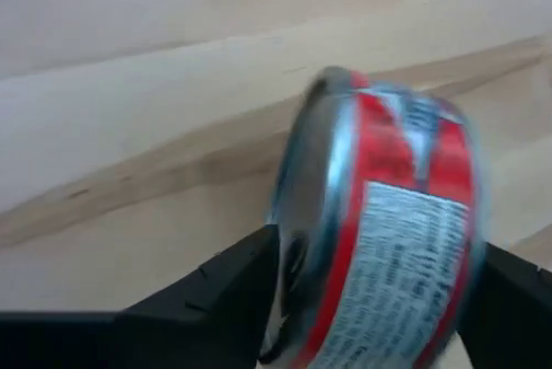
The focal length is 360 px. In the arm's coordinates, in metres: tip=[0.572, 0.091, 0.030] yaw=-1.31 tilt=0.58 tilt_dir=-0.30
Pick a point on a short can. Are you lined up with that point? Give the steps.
Short can: pixel (396, 227)
Going straight down, the gripper lands at: (319, 233)
Offset right in the image ≈ -0.011 m (measured parallel to the ground, though from here the point appears right of the landing spot)
Offset up in the image ≈ 0.003 m
Image right, in the arm's axes = (cos(yaw), sin(yaw)) = (cos(-1.31), sin(-1.31)) = (0.258, -0.966)
Image up, in the arm's axes = (-sin(yaw), cos(yaw)) = (0.966, 0.258)
Move = offset right · image right + offset up · image up = -0.011 · (0.258, -0.966) + 0.003 · (0.966, 0.258) = (0.000, 0.011) m
Goal = tip + move = (0.572, 0.091) + (0.000, 0.011) = (0.572, 0.102) m
Length of the move = √(0.000² + 0.011²) = 0.011 m
Lined up (within 0.02 m)? 0.011 < 0.02, so yes
